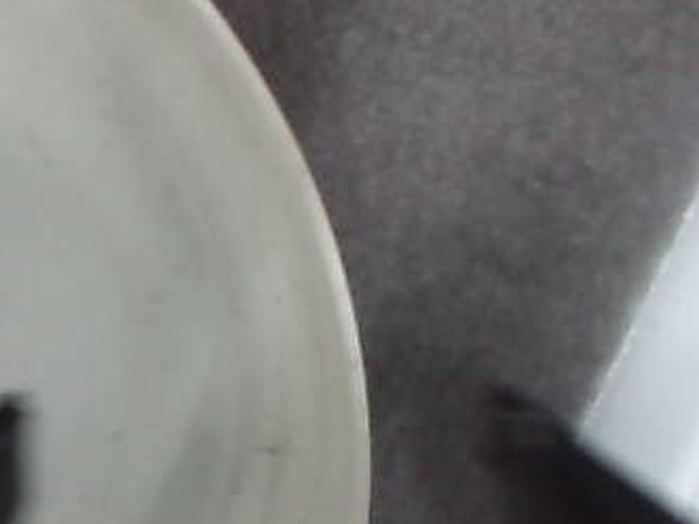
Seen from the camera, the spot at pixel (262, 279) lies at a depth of fourteen centimetres.
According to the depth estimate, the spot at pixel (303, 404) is fourteen centimetres from the camera.
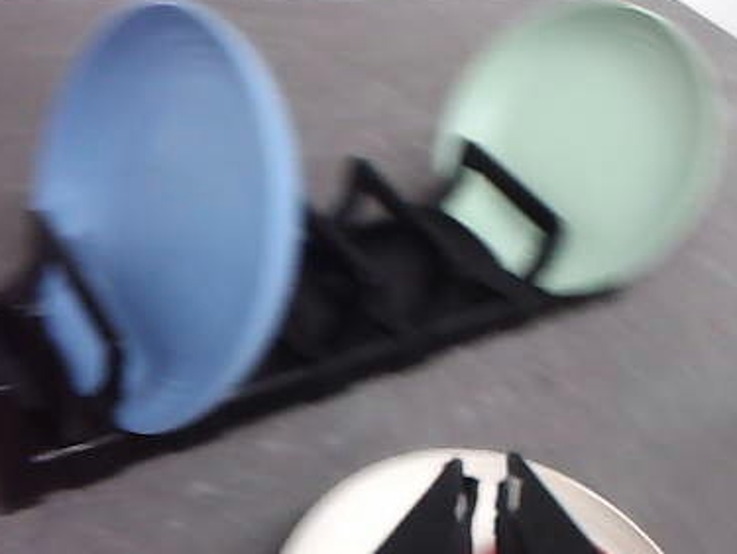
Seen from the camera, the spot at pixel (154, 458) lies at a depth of forty-five centimetres.
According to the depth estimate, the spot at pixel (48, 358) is forty-five centimetres from the camera.
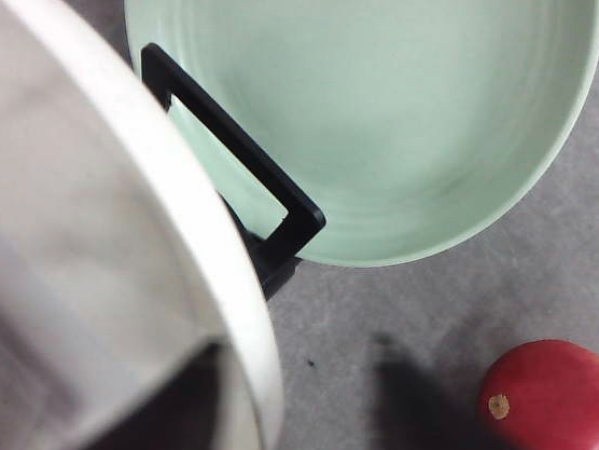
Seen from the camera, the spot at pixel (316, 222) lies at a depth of twenty-one centimetres.
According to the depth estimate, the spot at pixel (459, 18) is twenty centimetres from the camera.
